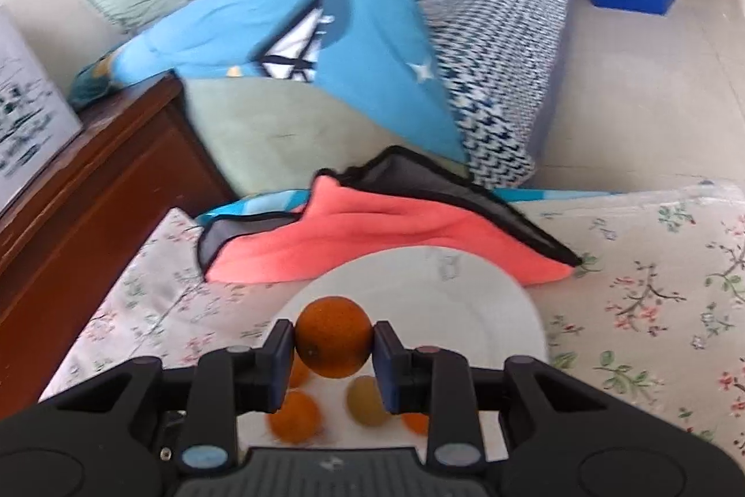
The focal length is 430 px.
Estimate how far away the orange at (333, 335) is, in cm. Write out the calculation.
True size ≈ 2.7 cm
Edges: (333, 296), (333, 377)
Size in pixels = 377 − 296 = 81 px
Depth = focal length × true size / size in pixels = 430 × 2.7 / 81 = 14.3 cm
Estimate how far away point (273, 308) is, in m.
0.365
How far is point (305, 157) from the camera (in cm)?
46.6
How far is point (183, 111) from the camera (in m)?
0.508
